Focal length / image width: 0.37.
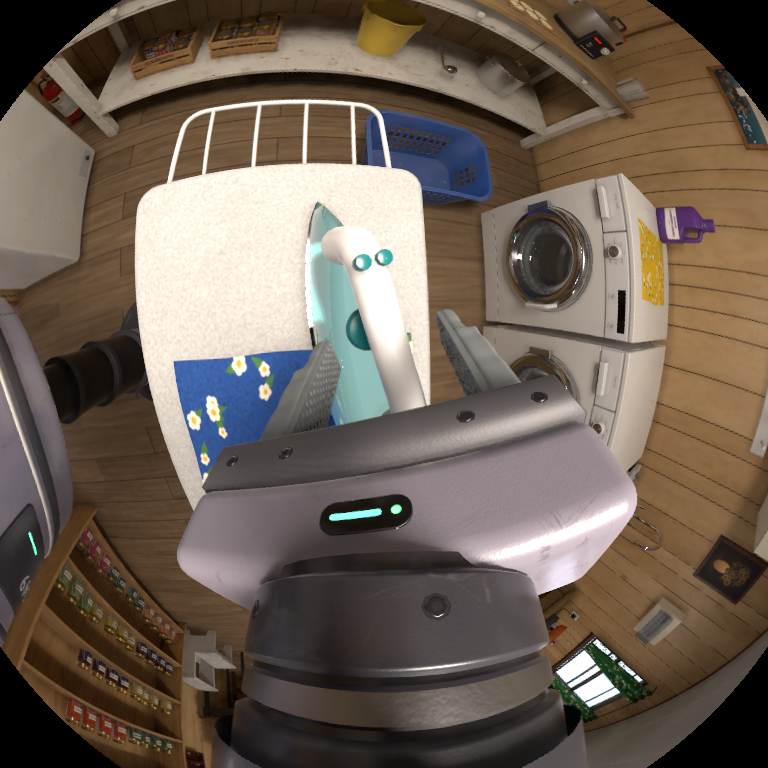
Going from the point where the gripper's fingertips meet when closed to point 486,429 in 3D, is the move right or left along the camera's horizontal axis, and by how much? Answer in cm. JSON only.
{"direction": "right", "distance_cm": 2.2}

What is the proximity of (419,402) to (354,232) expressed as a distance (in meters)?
0.140

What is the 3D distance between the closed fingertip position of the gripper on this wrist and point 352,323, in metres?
0.075

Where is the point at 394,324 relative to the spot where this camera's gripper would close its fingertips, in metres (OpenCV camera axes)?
(0.006, -0.015, 0.015)

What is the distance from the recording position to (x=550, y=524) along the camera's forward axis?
0.124 feet

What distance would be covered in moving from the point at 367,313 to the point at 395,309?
0.80 inches

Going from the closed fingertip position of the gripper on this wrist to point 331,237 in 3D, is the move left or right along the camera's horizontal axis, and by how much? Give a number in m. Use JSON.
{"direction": "left", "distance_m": 0.045}

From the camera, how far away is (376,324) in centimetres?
19.7

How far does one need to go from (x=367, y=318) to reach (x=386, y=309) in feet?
0.051

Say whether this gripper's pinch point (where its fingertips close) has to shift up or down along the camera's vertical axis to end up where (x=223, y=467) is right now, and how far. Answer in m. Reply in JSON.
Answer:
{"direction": "down", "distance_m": 0.055}

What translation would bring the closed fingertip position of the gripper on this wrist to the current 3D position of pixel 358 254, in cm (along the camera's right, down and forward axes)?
(-2.0, -6.3, -0.1)

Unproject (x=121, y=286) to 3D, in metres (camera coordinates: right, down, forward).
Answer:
(-1.150, -0.427, 0.790)

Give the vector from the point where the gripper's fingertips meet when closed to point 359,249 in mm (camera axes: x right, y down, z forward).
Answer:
(-19, -67, -1)

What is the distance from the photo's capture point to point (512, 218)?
3.481ft

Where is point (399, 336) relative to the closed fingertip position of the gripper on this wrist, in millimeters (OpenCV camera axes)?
(10, -6, 18)

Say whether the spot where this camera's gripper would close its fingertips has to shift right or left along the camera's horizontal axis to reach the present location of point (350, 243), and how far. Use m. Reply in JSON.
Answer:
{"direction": "left", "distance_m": 0.026}

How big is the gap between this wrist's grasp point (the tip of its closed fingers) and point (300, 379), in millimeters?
68

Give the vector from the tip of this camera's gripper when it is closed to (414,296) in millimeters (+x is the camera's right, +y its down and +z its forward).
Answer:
(38, -85, 165)

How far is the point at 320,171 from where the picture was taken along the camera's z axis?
0.266 m

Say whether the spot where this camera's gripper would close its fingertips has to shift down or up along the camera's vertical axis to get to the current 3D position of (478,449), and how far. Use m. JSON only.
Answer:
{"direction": "down", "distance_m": 0.043}
